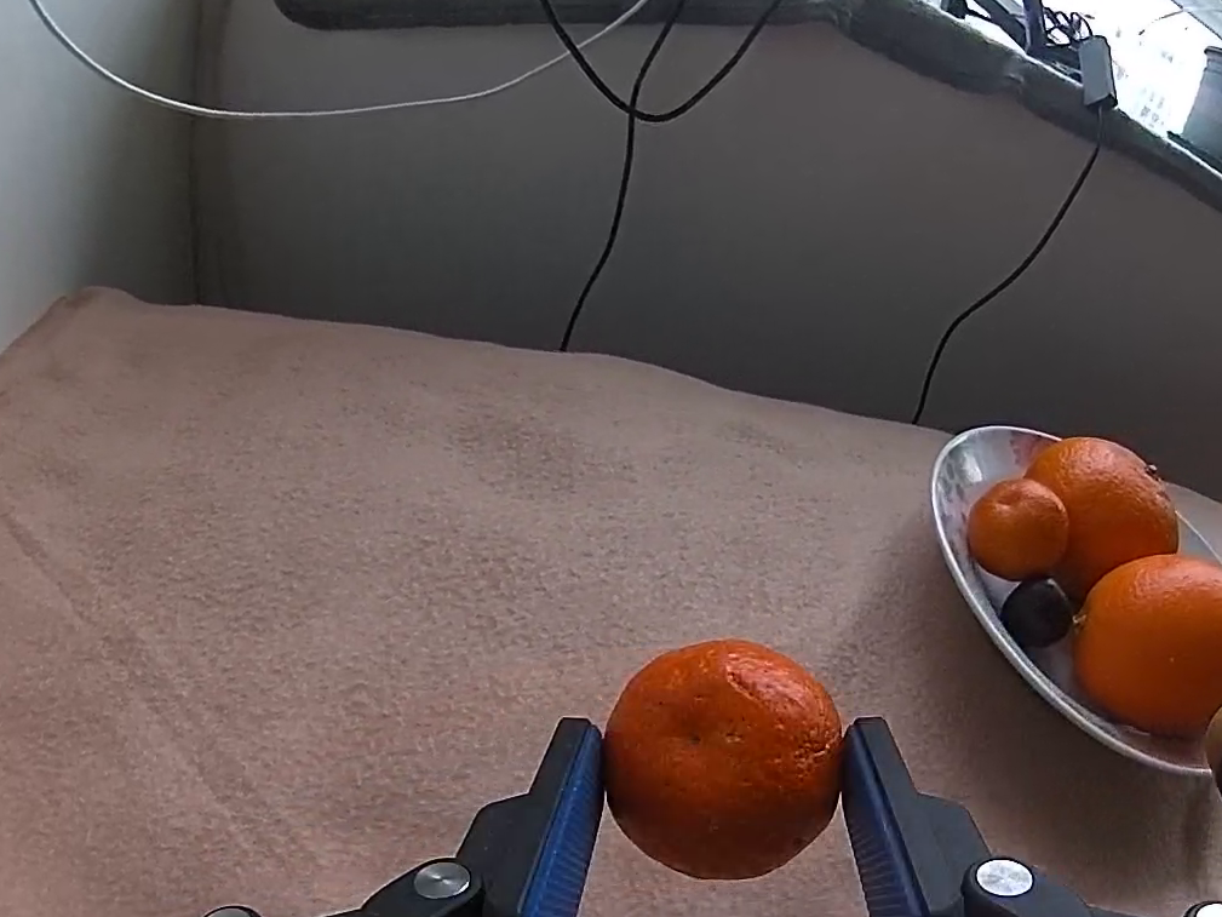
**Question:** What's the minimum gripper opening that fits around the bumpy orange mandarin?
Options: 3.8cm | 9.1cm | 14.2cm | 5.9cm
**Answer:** 3.8cm

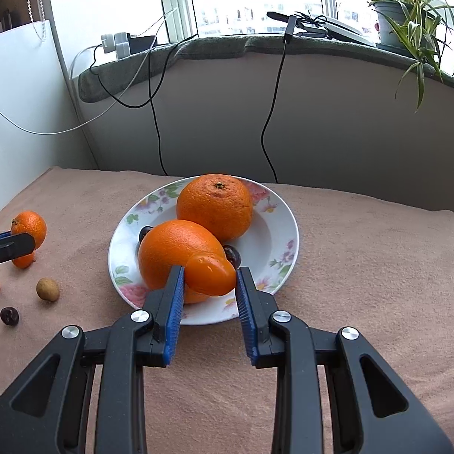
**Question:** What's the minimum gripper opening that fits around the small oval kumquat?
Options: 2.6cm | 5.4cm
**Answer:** 2.6cm

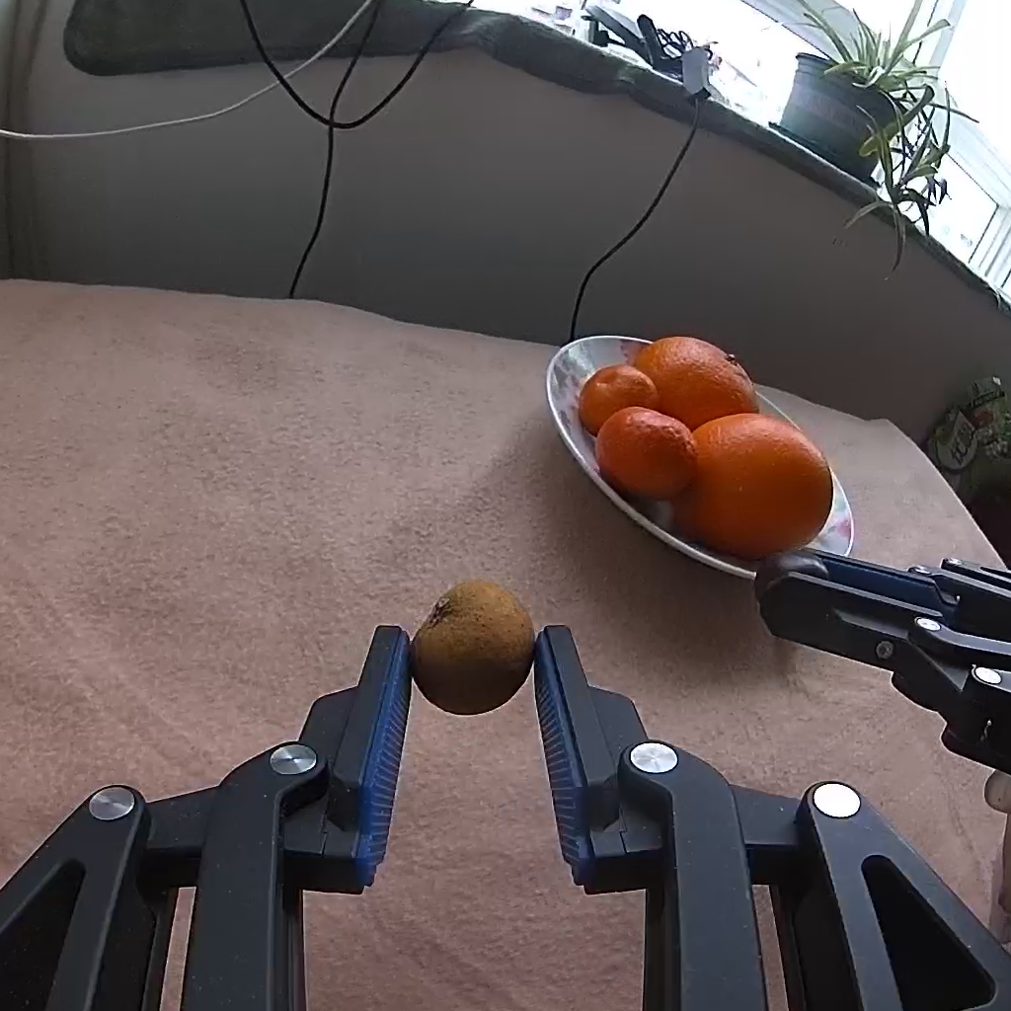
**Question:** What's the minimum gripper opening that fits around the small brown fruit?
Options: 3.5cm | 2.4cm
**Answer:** 2.4cm

